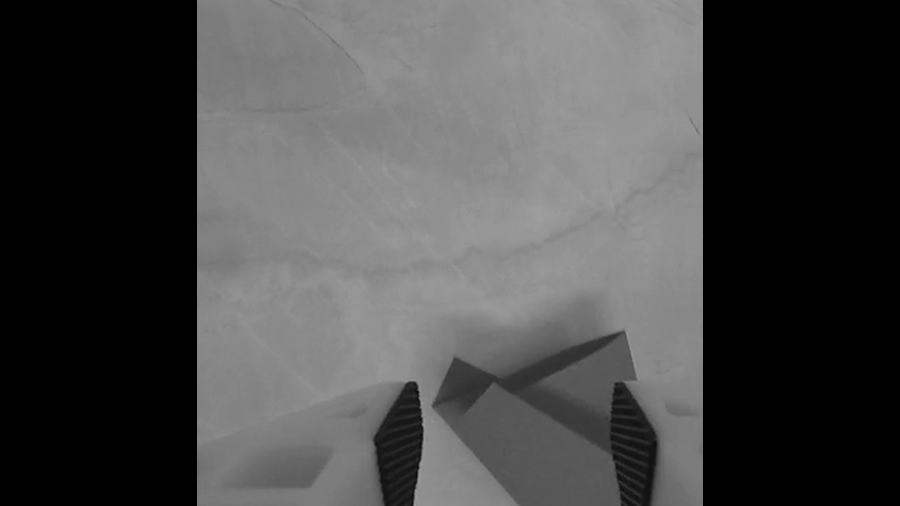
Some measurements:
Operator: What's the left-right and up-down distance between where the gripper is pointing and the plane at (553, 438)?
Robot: 1.4 centimeters right; 8.2 centimeters down
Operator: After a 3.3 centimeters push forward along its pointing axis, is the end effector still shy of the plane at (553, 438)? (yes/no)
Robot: Yes
